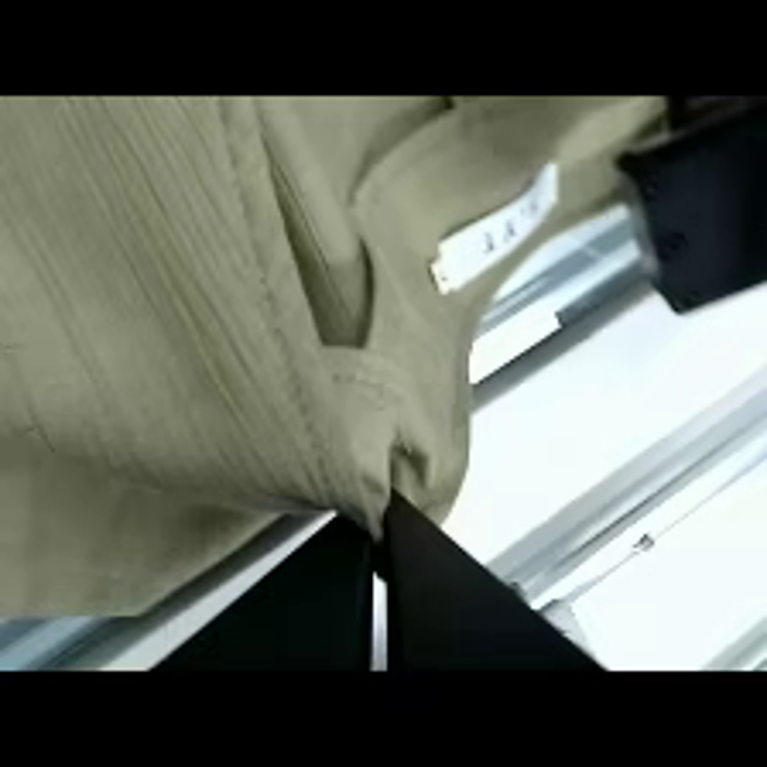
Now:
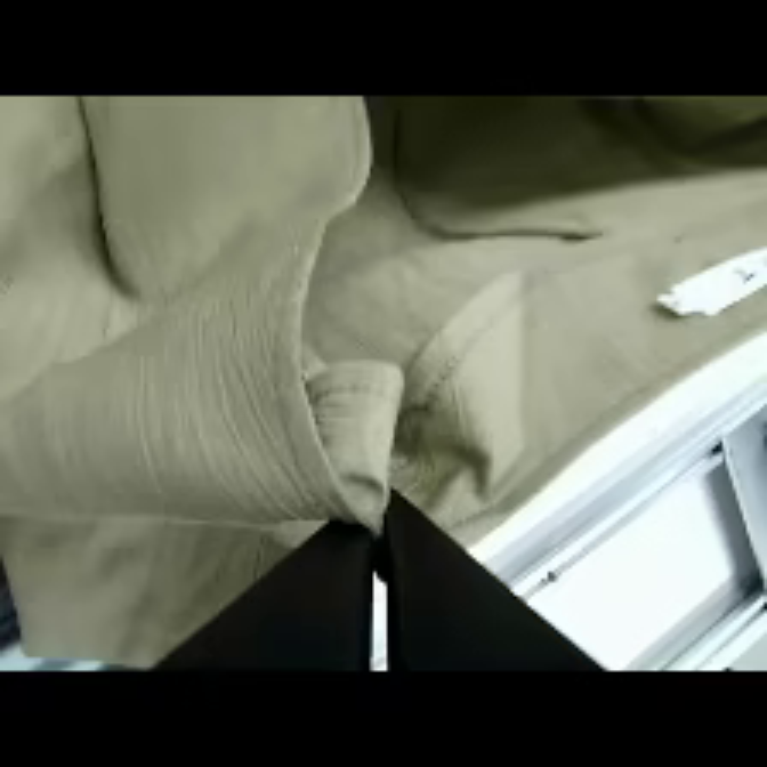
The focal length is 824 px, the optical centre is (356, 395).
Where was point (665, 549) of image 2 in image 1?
out of view
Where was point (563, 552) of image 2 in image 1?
[672, 514]
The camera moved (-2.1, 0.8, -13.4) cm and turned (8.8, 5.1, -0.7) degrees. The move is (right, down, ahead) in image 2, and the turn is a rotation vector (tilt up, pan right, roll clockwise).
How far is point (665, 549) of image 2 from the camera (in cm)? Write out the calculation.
Match in image 1: out of view, so can't triangulate
Estimated depth: about 46.8 cm
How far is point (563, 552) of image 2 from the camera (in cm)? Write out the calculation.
Match in image 1: (672, 514)
Lens distortion: small
Without the rotation = (672, 514) rotated by (-8.8, -5.1, 0.7) degrees = (597, 645)
Disparity in y = 645 - 552 = 93 px
Pixels from centre = 645 - 395 = 250 px
Depth = (focal length * move down - pixels from centre * move ahead) / disparity = (824 * 0.8 - 250 * (-13.4)) / 93 = (659.2 - (-3350)) / 93 = 4009.2 / 93 = 43.1 cm
